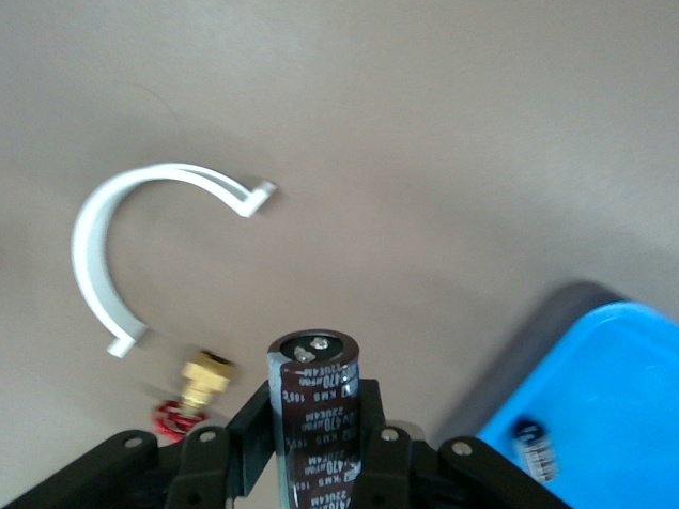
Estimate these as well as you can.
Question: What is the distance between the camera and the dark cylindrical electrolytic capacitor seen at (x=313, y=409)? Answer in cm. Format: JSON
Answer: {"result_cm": 12.6}

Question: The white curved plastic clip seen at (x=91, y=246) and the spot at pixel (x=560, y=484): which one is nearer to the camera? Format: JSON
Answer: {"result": "white curved plastic clip seen at (x=91, y=246)"}

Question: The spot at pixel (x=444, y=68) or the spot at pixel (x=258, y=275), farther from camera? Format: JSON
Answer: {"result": "spot at pixel (x=258, y=275)"}

